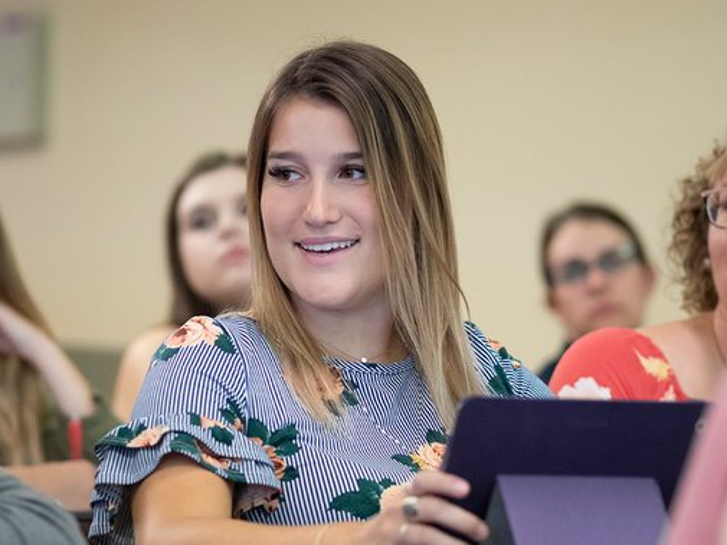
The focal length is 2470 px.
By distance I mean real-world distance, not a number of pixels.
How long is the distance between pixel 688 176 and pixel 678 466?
2239 millimetres

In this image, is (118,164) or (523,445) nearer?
(523,445)

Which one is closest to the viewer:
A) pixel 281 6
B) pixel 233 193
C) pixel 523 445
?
pixel 523 445

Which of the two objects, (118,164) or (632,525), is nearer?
(632,525)

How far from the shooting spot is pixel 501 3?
26.0 ft

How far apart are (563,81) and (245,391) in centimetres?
459

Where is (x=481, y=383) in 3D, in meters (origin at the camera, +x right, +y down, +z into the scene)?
(0.17, 0.16, 3.61)

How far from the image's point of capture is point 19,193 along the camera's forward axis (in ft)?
35.6

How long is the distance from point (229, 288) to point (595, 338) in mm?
2860

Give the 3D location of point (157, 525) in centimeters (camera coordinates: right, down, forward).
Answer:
(-24, 30, 288)

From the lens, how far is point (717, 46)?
716 cm

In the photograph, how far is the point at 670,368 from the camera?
14.3 ft

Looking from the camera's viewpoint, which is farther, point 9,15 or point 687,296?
point 9,15

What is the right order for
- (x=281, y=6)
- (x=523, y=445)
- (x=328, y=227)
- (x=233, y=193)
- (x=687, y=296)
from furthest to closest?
1. (x=281, y=6)
2. (x=233, y=193)
3. (x=687, y=296)
4. (x=328, y=227)
5. (x=523, y=445)

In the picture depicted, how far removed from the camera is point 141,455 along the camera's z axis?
3.00 metres

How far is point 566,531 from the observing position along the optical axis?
2.42 metres

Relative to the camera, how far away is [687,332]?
451 cm

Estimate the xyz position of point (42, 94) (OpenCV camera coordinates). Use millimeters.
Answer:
(-1384, -769, 10636)

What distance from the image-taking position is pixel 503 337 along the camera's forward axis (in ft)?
26.6

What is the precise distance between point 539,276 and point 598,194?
459 millimetres

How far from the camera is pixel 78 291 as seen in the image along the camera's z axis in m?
10.7

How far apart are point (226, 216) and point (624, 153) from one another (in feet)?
4.09

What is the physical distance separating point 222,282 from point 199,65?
2.70 meters
